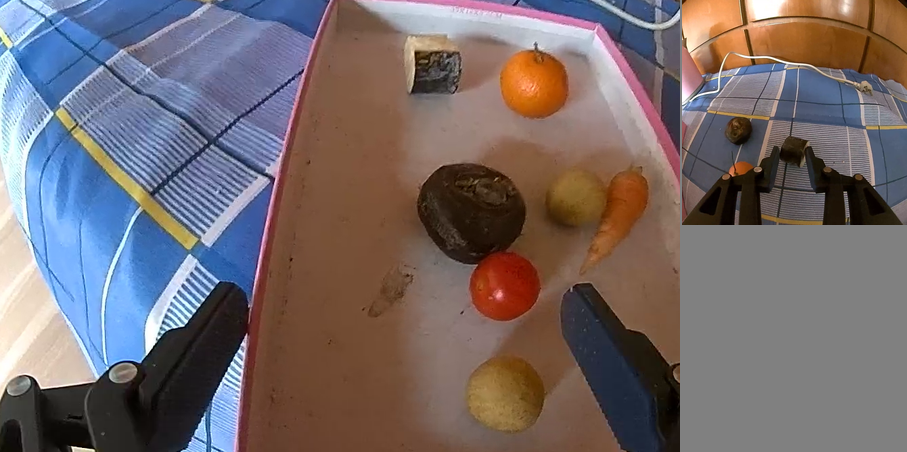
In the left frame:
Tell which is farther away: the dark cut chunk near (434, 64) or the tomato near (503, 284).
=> The dark cut chunk.
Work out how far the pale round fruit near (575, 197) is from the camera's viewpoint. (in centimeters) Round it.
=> 17 centimeters.
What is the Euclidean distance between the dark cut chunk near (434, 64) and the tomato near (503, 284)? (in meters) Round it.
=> 0.12 meters.
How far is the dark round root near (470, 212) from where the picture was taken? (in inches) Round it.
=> 6 inches.
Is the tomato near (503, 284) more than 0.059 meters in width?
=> No.
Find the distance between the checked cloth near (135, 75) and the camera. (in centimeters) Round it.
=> 23 centimeters.
